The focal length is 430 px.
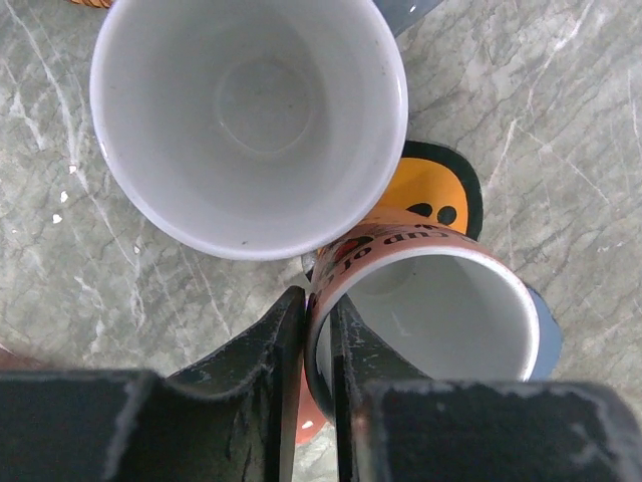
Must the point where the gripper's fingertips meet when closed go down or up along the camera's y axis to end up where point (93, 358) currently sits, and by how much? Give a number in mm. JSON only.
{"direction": "down", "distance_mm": 40}

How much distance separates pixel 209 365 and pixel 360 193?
52mm

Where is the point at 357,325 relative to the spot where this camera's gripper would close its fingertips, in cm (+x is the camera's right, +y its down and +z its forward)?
(1.0, 0.2, -4.4)

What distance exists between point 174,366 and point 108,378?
203 mm

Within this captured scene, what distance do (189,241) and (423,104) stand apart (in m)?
0.13

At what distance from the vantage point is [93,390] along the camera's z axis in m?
0.03

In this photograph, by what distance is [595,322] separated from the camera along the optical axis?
0.770 ft

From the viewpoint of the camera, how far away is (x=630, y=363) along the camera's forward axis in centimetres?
24.6

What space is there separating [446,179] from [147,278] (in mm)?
147

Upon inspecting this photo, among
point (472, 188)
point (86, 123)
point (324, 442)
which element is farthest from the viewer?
point (324, 442)

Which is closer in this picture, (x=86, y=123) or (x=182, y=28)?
(x=182, y=28)

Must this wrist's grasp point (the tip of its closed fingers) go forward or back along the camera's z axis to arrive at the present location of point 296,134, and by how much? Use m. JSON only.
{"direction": "forward", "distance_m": 0.033}

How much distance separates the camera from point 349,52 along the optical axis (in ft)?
0.33

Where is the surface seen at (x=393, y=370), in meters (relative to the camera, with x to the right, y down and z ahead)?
(0.013, 0.024, 0.079)

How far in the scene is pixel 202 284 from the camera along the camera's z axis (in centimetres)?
20.9

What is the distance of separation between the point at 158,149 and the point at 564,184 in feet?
0.62

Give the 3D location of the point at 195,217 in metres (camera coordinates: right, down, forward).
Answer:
(-0.030, -0.006, 0.104)

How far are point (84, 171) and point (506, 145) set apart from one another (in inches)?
7.38

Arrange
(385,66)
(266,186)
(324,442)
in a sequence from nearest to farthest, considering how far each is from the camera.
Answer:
(385,66) < (266,186) < (324,442)

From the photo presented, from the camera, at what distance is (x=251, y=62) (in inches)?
6.75

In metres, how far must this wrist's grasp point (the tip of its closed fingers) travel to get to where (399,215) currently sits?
0.05

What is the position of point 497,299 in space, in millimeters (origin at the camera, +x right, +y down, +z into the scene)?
(55, 18, 133)

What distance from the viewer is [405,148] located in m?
0.19

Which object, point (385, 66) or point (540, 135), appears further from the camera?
point (540, 135)

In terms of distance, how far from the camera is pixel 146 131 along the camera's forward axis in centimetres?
10.0

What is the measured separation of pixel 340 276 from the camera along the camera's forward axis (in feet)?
0.40

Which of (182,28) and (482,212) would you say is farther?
(482,212)
